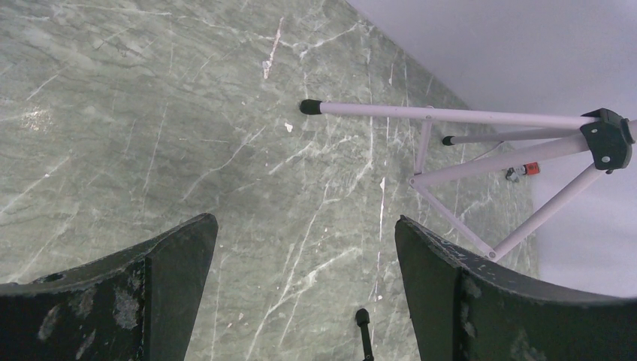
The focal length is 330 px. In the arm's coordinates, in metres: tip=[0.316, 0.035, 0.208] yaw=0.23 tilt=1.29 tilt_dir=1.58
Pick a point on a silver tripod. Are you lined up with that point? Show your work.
Silver tripod: pixel (598, 131)
Going straight down, the gripper lands at: (179, 255)
Error right in the picture ≈ 0.292 m
Error up in the picture ≈ 0.116 m
Picture right, in the arm's axes = (cos(yaw), sin(yaw)) = (cos(0.23), sin(0.23)) = (0.974, 0.228)
Picture up, in the arm's axes = (-sin(yaw), cos(yaw)) = (-0.228, 0.974)
Move = error right · picture right + error up · picture up = 0.292 · (0.974, 0.228) + 0.116 · (-0.228, 0.974) = (0.258, 0.180) m
Target = tip + move = (0.316, 0.035) + (0.258, 0.180) = (0.574, 0.215) m
Distance to move = √(0.258² + 0.180²) = 0.315 m
Lined up (within 0.02 m)? 0.315 ≥ 0.02, so no
